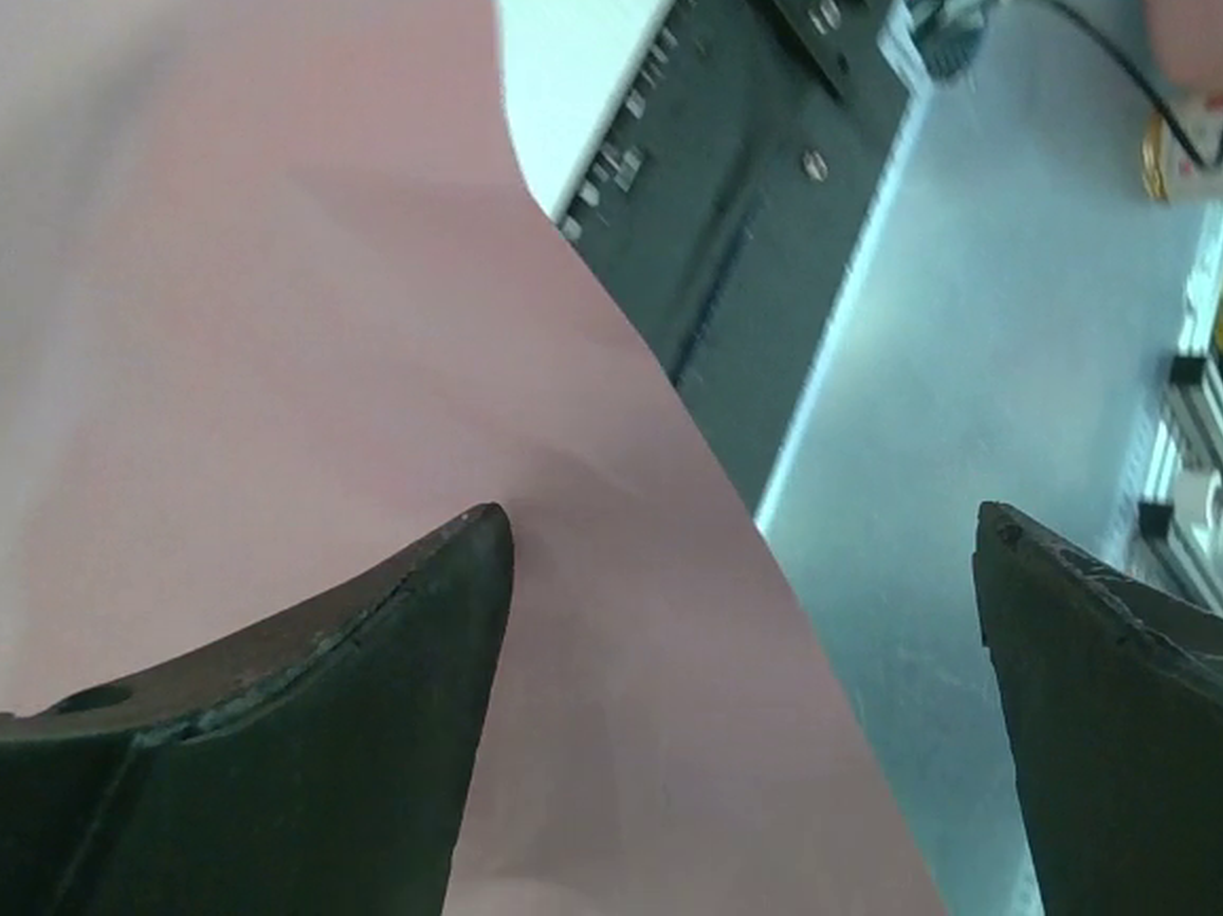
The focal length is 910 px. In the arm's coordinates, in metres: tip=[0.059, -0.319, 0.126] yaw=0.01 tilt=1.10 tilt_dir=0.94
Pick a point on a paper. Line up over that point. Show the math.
Paper: pixel (238, 333)
Spot straight below the gripper: (397, 461)
Error right in the picture: about -0.034 m
Error up in the picture: about 0.031 m
Picture right, in the arm's axes = (cos(yaw), sin(yaw)) = (cos(0.01), sin(0.01)) = (1.000, 0.010)
Picture up, in the arm's axes = (-sin(yaw), cos(yaw)) = (-0.010, 1.000)
Move = error right * picture right + error up * picture up = -0.034 * (1.000, 0.010) + 0.031 * (-0.010, 1.000) = (-0.034, 0.031) m
Target = tip + move = (0.059, -0.319) + (-0.034, 0.031) = (0.025, -0.288) m
Length of the move = sqrt((-0.034)^2 + 0.031^2) = 0.046 m
Lined up already (within 0.02 m)? 0.046 >= 0.02, so no
